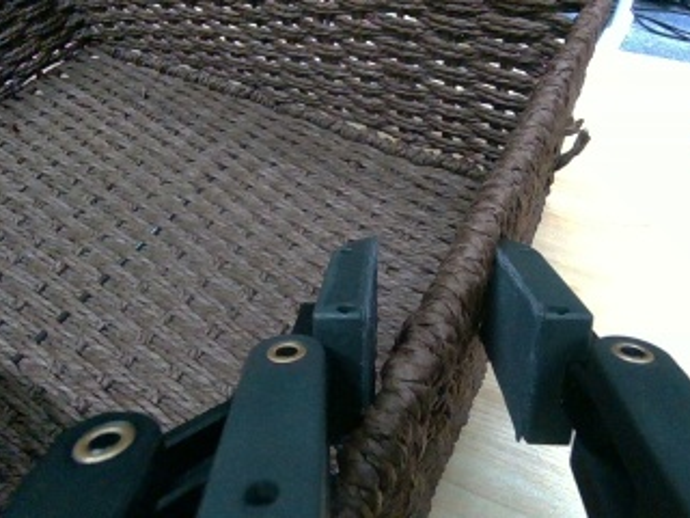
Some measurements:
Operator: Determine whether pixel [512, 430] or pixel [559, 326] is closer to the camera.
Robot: pixel [559, 326]
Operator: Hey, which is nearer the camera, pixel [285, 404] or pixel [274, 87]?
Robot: pixel [285, 404]
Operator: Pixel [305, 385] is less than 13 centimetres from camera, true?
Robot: yes
